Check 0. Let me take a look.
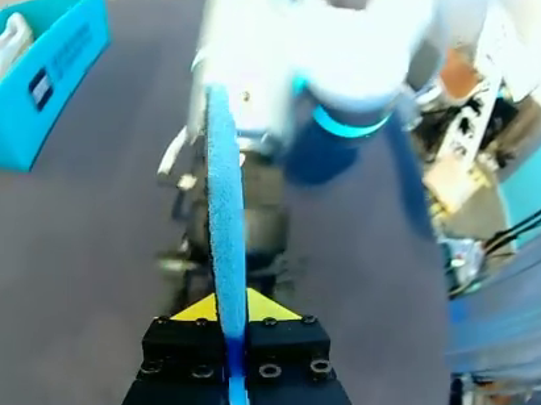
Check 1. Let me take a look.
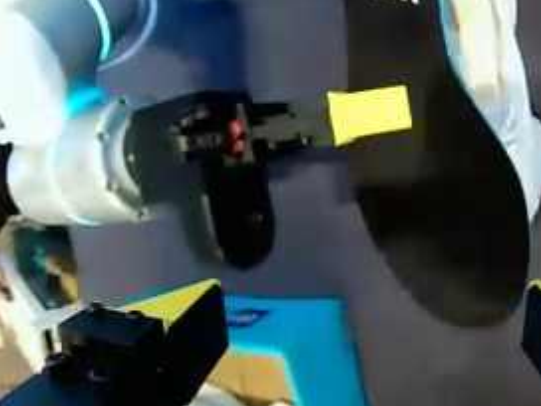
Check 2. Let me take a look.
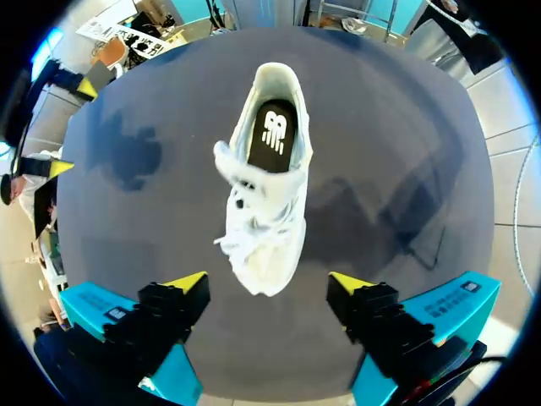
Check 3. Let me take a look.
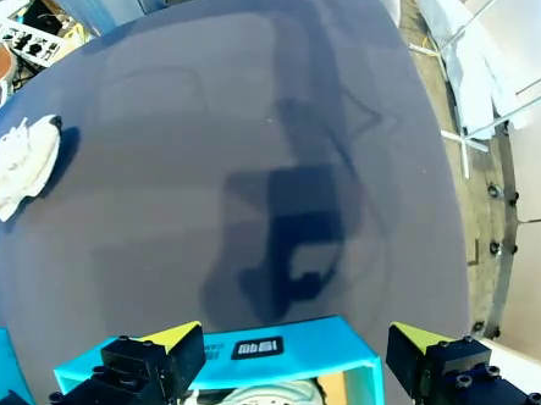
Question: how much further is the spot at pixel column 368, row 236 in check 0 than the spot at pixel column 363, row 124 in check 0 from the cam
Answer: Estimated 9.6 centimetres.

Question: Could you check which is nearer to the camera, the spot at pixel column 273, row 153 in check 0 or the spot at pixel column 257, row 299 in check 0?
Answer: It's the spot at pixel column 257, row 299 in check 0.

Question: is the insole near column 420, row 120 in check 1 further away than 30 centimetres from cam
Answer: no

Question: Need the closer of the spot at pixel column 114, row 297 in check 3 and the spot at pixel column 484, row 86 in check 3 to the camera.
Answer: the spot at pixel column 114, row 297 in check 3

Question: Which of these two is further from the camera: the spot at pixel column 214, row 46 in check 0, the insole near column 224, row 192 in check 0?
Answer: The spot at pixel column 214, row 46 in check 0 is deeper.

